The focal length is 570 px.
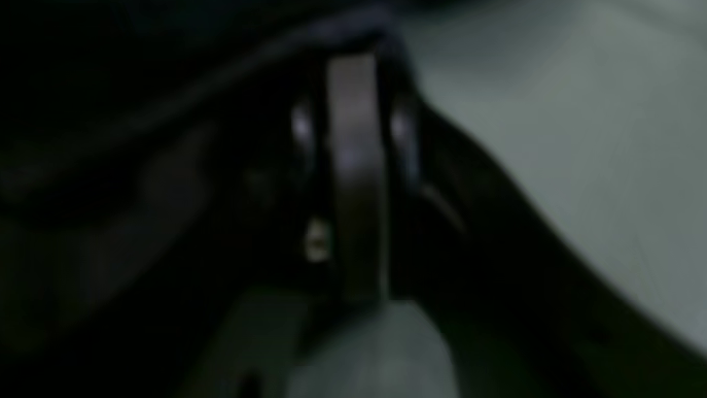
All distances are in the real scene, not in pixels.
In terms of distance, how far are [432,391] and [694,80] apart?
0.306ft

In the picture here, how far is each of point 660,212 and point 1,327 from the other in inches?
6.07

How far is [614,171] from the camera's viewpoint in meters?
0.125

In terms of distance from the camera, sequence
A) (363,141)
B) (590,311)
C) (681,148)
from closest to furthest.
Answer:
(590,311)
(363,141)
(681,148)

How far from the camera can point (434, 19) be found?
4.79 inches

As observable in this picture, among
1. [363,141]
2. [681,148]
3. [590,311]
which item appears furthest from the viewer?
[681,148]

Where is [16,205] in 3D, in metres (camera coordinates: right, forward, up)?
(-0.080, 0.138, -0.001)

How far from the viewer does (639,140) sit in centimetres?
12.4

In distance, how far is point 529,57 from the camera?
0.125 metres

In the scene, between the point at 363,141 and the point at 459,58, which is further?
the point at 459,58

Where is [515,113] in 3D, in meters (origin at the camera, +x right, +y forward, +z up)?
(0.037, 0.127, 0.020)

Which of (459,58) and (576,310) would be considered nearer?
(576,310)

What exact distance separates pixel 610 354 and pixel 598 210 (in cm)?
7.8

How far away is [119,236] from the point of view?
0.136 m

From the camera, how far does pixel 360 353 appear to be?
14.1 cm

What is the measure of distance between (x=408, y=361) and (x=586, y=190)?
0.191 feet

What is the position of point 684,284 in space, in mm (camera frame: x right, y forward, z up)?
(74, 126, -19)

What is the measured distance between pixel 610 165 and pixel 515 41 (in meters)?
0.035

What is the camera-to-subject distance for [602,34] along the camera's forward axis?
0.123 m

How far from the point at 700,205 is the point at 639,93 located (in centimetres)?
2.8

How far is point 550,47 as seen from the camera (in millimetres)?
124

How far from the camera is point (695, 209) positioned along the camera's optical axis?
124mm

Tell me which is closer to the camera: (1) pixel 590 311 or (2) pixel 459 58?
(1) pixel 590 311
